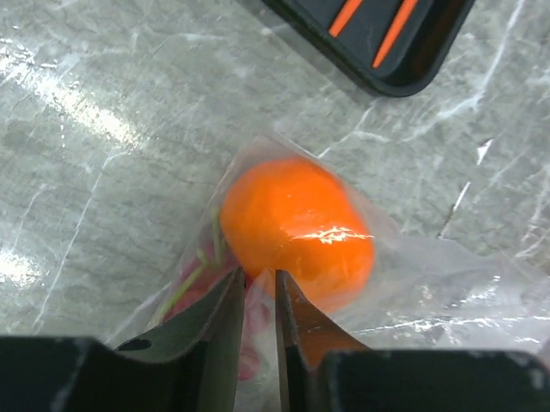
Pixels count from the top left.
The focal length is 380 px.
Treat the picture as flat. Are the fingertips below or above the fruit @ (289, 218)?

Below.

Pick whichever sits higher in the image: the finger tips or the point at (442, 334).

The finger tips.

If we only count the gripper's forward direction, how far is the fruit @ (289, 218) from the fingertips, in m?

0.028 metres.

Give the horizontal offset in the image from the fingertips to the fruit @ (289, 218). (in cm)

1.2 centimetres to the right.

